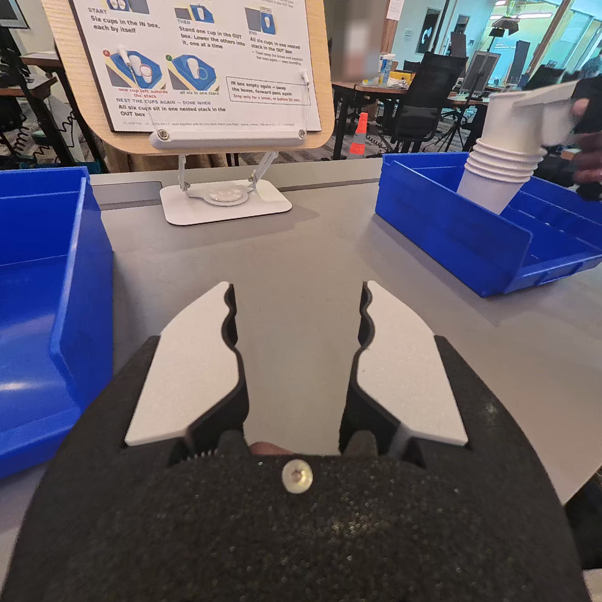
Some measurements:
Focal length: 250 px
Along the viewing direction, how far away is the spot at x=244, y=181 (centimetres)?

The spot at x=244, y=181 sits about 55.6cm away.

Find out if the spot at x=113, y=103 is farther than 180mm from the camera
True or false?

true

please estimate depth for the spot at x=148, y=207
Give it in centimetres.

Looks like 44.7cm.

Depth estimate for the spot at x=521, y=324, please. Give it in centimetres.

Approximately 31.1cm.

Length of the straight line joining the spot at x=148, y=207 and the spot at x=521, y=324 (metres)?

The distance is about 0.591m.

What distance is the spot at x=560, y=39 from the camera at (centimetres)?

Close to 459.9cm.

